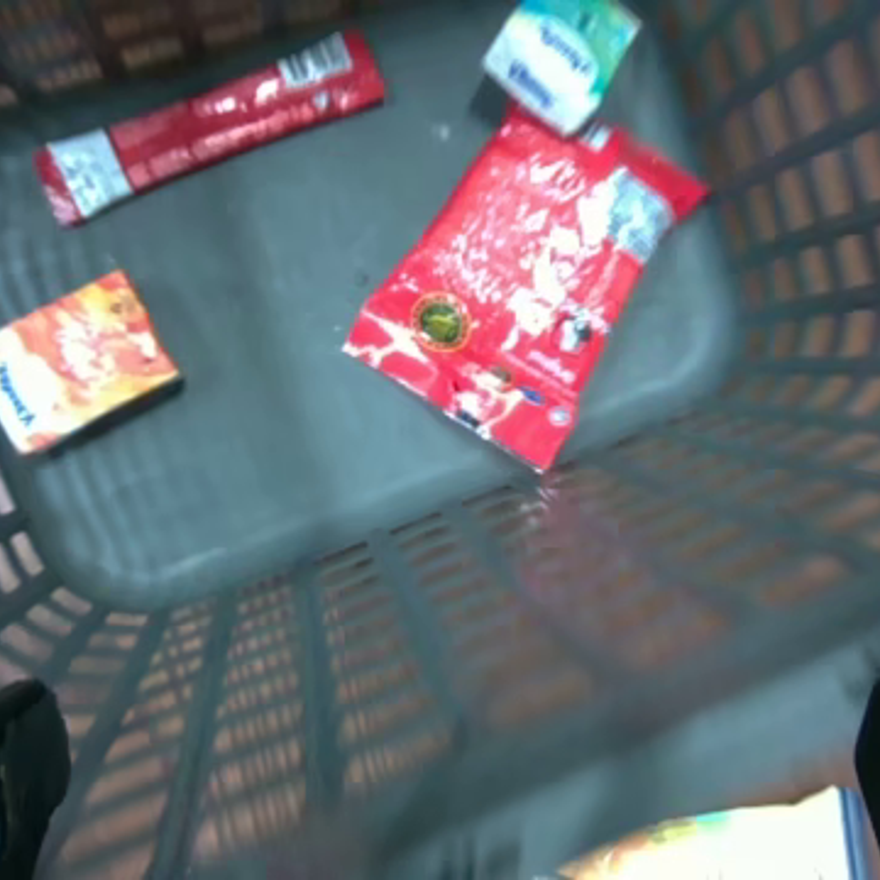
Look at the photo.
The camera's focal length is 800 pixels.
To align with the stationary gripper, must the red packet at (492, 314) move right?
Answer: No
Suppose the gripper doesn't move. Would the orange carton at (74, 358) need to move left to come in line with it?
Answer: No
